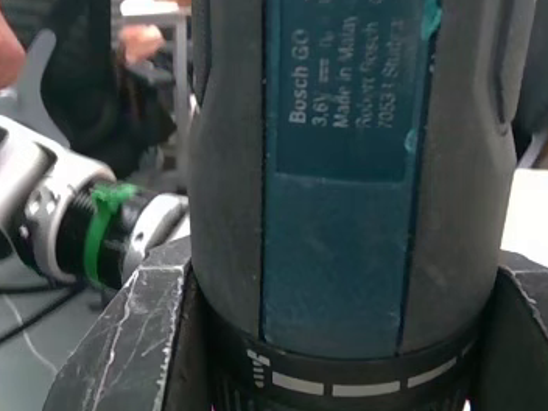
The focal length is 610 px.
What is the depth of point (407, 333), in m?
0.069
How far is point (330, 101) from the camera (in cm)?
5.9
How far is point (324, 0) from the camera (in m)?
0.057
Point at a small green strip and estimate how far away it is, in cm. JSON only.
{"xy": [109, 198], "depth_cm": 32.1}
